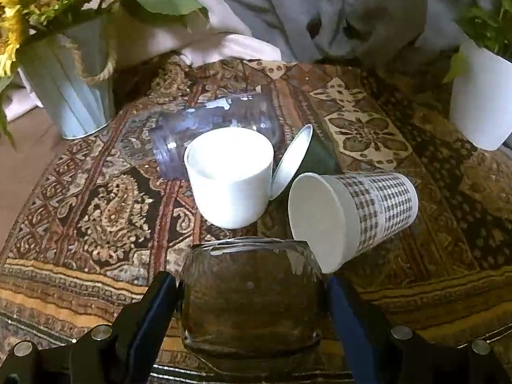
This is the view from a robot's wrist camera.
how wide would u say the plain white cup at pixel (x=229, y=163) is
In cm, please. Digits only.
6.3

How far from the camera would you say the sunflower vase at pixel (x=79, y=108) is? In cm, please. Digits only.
32.8

